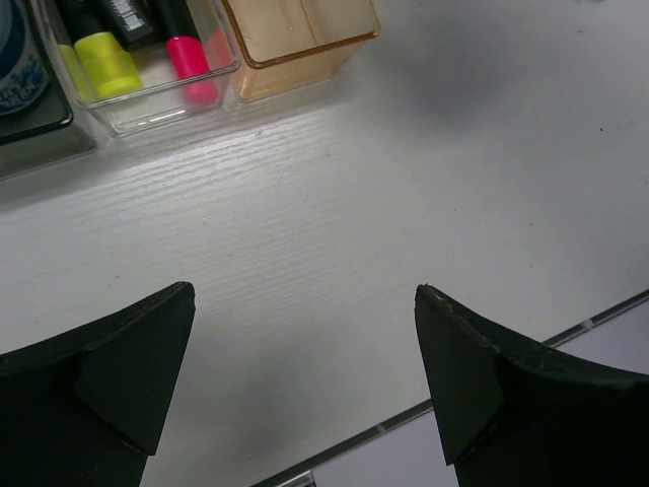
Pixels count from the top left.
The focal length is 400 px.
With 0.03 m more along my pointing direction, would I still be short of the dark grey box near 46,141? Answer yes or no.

Yes

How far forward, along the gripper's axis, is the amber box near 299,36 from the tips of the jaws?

0.204 m

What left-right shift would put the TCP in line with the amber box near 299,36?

Left 0.008 m

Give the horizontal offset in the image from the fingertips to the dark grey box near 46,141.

Left 0.125 m

